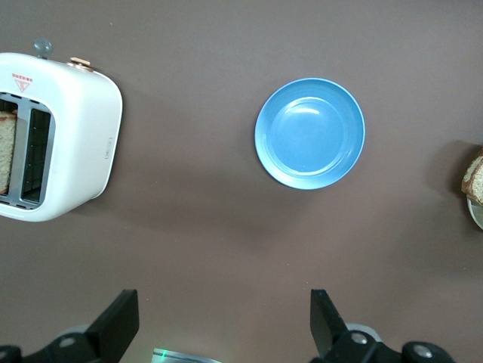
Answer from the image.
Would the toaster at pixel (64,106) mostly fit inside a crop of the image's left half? Yes.
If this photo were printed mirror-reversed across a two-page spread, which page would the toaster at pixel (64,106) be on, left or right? Right.
